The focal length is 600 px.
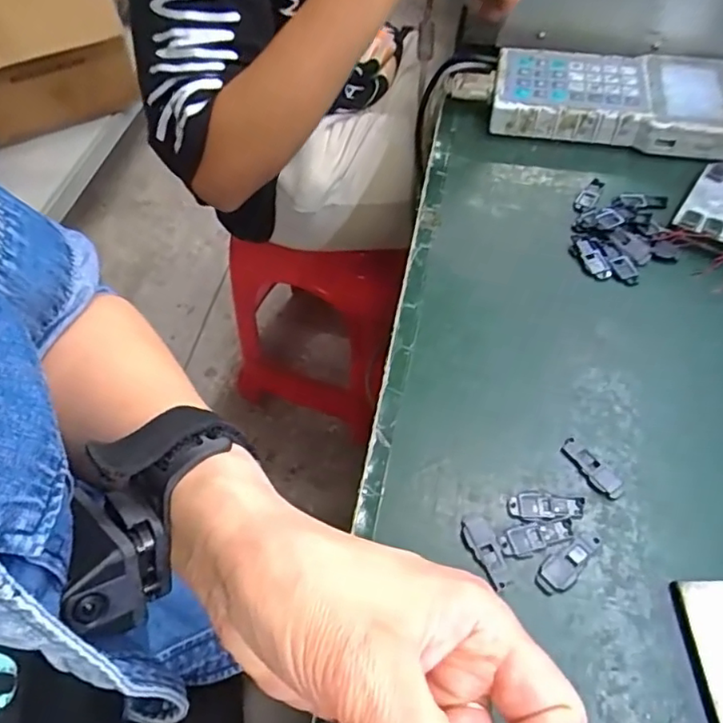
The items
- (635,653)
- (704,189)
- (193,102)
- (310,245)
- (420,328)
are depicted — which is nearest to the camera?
(635,653)

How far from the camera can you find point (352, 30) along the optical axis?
54.6 centimetres

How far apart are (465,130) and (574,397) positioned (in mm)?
269

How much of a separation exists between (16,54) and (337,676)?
57.75 inches

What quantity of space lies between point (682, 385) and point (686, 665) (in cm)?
15.9

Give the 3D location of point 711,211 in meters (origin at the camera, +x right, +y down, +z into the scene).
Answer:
(0.252, -0.108, 0.432)

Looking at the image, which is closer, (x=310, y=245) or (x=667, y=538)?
(x=667, y=538)

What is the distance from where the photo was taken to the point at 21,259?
0.273 metres

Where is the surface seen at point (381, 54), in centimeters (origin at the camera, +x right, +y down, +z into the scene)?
(2.6, -38.7, 75.7)

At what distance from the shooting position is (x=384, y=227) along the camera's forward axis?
0.744 meters

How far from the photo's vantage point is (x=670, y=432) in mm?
351

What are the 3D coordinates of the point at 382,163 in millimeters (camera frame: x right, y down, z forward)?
(24, -229, 693)

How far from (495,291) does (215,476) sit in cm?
25.8

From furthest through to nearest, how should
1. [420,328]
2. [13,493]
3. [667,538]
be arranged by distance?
[420,328] → [667,538] → [13,493]

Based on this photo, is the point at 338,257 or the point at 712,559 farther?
the point at 338,257

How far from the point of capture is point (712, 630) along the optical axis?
284 mm

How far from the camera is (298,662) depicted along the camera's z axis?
0.173 metres

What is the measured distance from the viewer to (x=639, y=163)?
19.24 inches

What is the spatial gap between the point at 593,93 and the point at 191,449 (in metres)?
0.452

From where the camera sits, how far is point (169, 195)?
1.445 metres

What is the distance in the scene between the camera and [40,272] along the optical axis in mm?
284

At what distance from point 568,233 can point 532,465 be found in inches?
7.55
